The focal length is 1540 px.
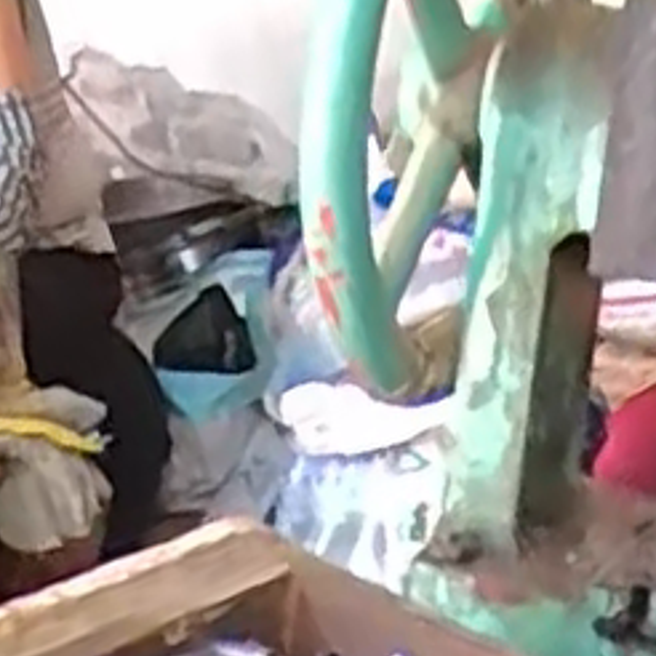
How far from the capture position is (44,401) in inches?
49.21

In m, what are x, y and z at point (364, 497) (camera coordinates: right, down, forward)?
(0.034, 0.160, 1.456)

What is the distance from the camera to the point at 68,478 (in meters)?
1.241

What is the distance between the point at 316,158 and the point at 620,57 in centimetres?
16.0

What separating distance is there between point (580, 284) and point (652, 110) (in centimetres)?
16.2

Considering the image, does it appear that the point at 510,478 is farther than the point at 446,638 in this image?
Yes

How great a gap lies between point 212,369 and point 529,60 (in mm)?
1112

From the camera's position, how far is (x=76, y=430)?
1.259 m

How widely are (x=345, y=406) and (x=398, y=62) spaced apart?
2.158 feet

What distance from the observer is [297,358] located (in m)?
1.943

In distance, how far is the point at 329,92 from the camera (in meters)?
0.756

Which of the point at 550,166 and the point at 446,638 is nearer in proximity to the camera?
the point at 446,638

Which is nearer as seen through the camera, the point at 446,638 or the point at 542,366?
the point at 446,638

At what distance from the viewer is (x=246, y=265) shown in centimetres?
223.5

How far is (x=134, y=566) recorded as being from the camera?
2.147 feet

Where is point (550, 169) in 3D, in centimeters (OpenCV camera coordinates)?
(12.0, -8.6, 83.3)

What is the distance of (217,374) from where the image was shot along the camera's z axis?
1905 millimetres

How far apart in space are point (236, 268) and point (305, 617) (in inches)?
60.40

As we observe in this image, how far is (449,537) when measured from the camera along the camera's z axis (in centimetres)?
87.9

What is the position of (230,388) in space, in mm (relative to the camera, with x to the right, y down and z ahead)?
(-121, 75, 1936)

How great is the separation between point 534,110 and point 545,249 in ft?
0.246
